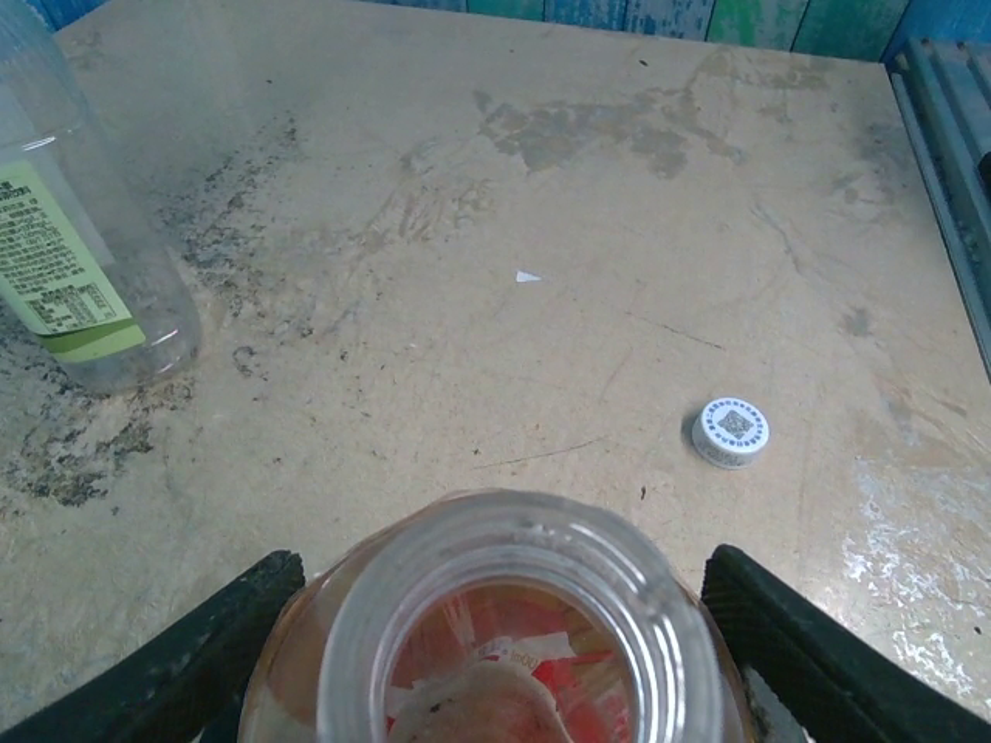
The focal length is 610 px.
Q: To turn away from the white cap seen at (731, 432), should the wrist camera pan right or left?
[A] right [B] left
A: B
Q: Quick one: tapping the labelled bottle seen at (507, 615) to move it nearer the white cap seen at (731, 432). left or right side, as seen in the image?
[A] right [B] left
A: B
